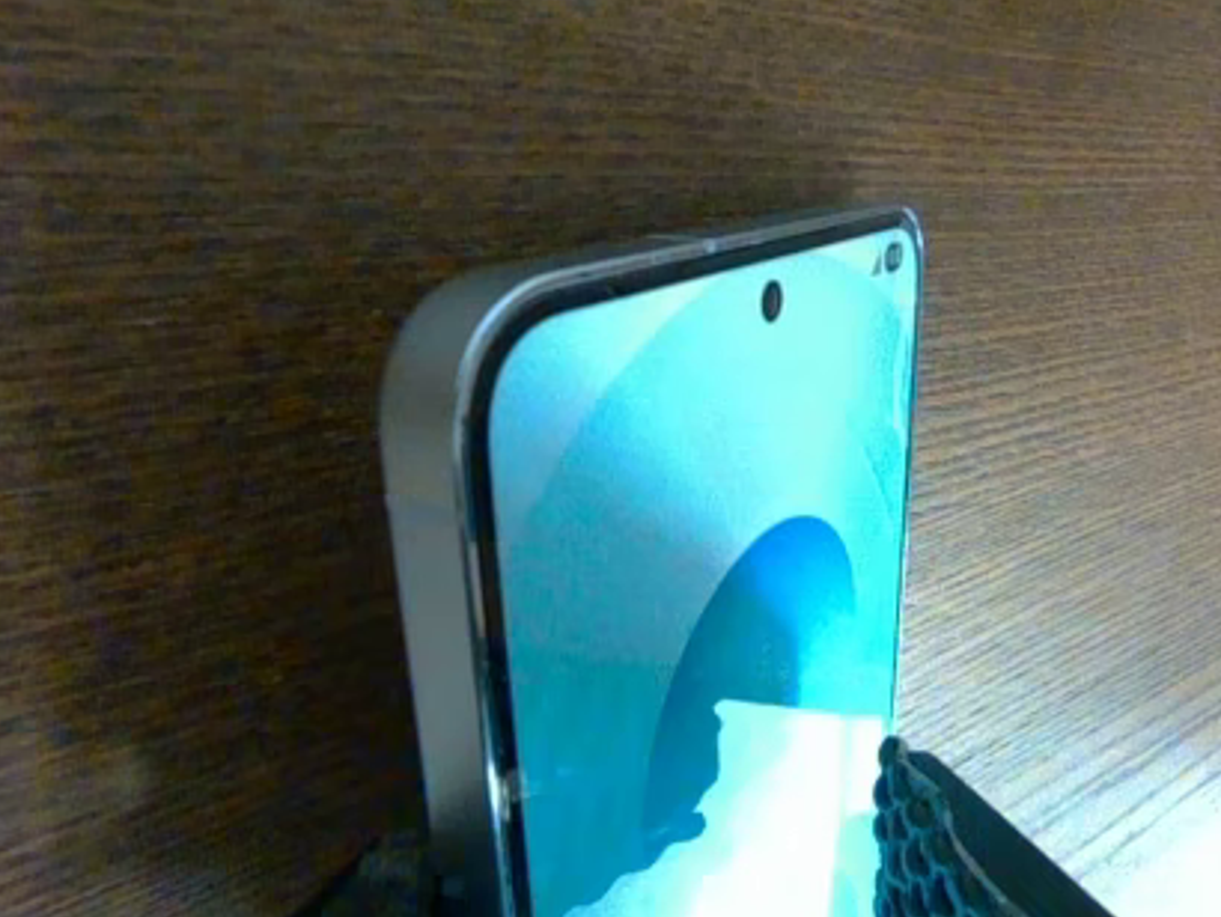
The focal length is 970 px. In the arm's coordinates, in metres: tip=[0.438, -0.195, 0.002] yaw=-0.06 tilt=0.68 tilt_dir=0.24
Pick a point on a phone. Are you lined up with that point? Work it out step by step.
Phone: at (647, 409)
Spot straight below the gripper: (695, 801)
Gap right in the picture ≈ -0.011 m
Gap up in the picture ≈ 0.042 m
Picture right, in the arm's axes = (cos(yaw), sin(yaw)) = (cos(-0.06), sin(-0.06)) = (0.998, -0.060)
Picture up, in the arm's axes = (-sin(yaw), cos(yaw)) = (0.060, 0.998)
Move = gap right × picture right + gap up × picture up = -0.011 × (0.998, -0.060) + 0.042 × (0.060, 0.998) = (-0.008, 0.043) m
New position = tip + move = (0.438, -0.195) + (-0.008, 0.043) = (0.430, -0.152) m
Length of the move = √((-0.008)² + 0.043²) = 0.044 m
Lined up (within 0.02 m)? 0.044 ≥ 0.02, so no
